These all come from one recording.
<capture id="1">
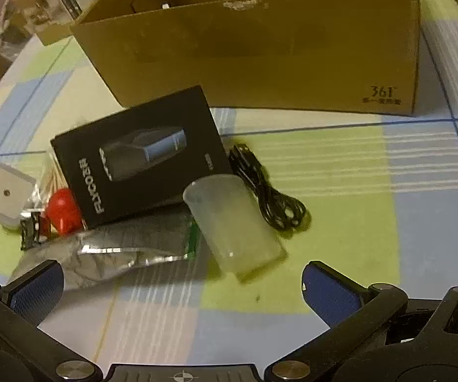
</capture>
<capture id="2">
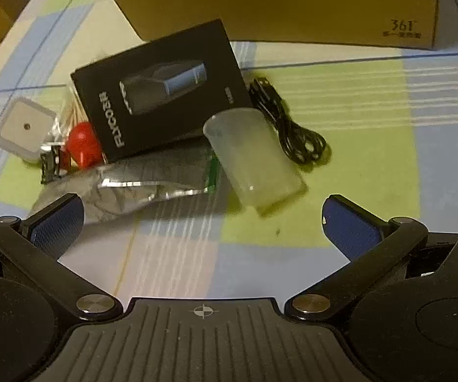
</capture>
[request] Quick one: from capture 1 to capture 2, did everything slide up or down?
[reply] up
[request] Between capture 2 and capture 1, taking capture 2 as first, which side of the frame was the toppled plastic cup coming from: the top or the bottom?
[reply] the top
